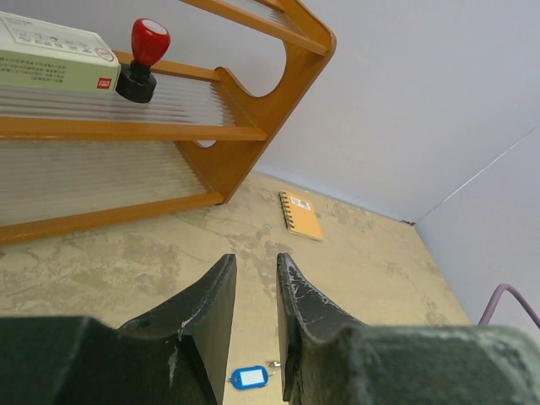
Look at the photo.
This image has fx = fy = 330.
If a cover slid in from the right edge of the image, would the blue tag at column 250, row 377 be hidden after or before the red tag at column 104, row 83?

Before

Compared with the red tag at column 104, row 83, which side edge of the frame is the blue tag at column 250, row 377 closer to, left or right?

Right

